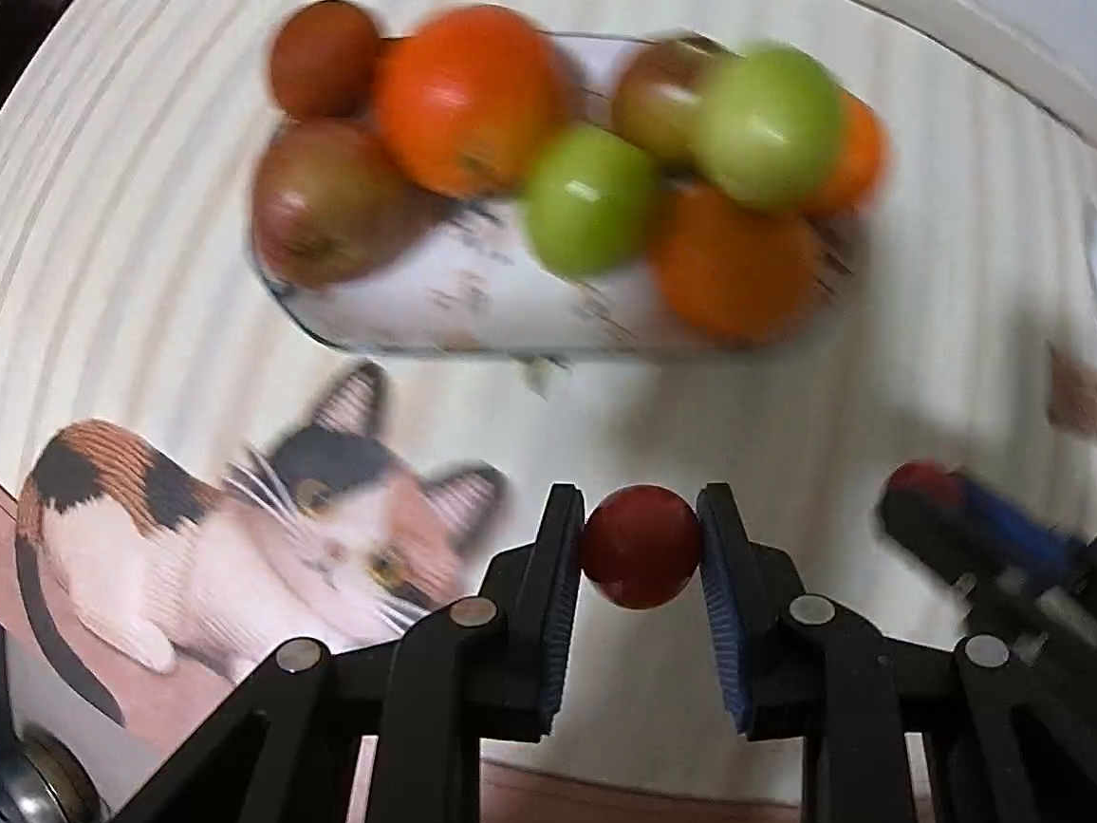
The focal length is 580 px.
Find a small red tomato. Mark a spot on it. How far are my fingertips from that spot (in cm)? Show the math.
Where the fingertips would meet: at (634, 499), depth: about 13.1 cm
Small red tomato: at (639, 550), depth: about 10.6 cm
Forward = object depth - fingertip depth = 10.6 - 13.1 = -2.5 cm
Right of the fingertips: about 0.1 cm
Down from the fingertips: about 0.4 cm
Straight-line distance = sqrt(forward^2 + right^2 + down^2) = sqrt((-2.5)^2 + 0.1^2 + 0.4^2) = 2.5 cm
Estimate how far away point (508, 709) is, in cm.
6.0
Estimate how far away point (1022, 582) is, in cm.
12.4
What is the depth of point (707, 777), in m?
0.214
